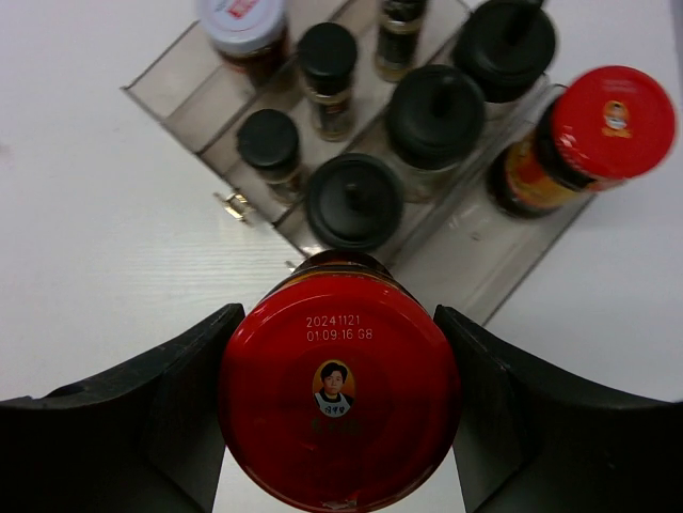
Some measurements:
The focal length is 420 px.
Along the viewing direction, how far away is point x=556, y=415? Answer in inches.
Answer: 2.4 inches
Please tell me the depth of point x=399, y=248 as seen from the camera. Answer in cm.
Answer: 34.6 centimetres
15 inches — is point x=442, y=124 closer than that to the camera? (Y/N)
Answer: Y
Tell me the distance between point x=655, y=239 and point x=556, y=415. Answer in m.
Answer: 0.381 metres
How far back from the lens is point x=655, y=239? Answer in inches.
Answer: 14.0 inches
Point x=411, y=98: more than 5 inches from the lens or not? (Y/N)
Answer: Y
